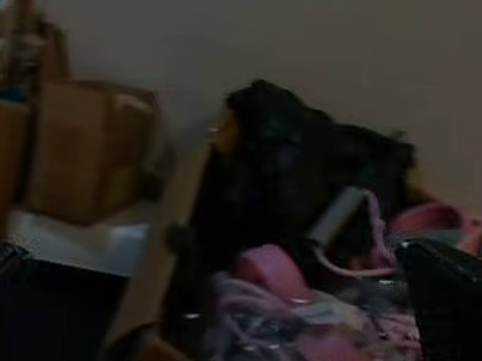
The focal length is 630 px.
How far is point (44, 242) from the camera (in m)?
0.980
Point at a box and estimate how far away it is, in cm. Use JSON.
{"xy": [96, 125], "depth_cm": 92.8}
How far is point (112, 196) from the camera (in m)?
0.994
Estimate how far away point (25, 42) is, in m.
0.966
